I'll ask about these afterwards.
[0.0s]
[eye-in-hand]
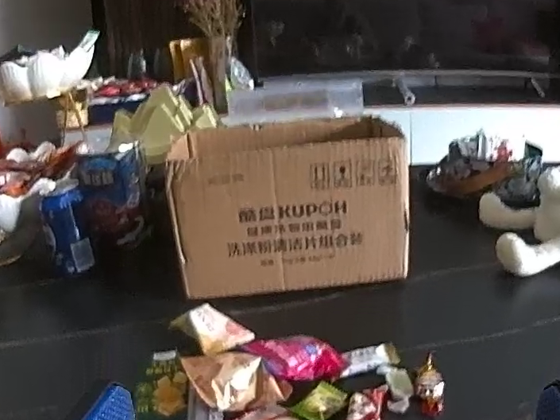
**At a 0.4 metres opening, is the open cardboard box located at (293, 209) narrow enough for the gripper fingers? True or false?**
true

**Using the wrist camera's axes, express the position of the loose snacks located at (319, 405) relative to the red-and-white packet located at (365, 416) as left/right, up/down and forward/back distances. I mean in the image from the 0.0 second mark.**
left 0.032 metres, then up 0.002 metres, then forward 0.019 metres

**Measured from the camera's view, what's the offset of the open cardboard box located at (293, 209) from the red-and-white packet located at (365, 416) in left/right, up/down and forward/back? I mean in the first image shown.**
left 0.060 metres, then up 0.148 metres, then forward 0.139 metres

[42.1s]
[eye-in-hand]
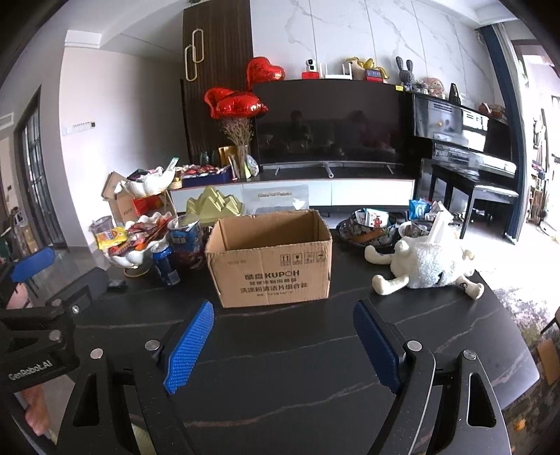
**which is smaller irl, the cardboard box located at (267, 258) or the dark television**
the cardboard box

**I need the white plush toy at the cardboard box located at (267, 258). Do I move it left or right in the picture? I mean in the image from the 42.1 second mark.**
left

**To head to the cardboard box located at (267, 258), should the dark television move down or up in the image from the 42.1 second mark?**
down

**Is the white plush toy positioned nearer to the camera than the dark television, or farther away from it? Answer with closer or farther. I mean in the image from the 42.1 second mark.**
closer

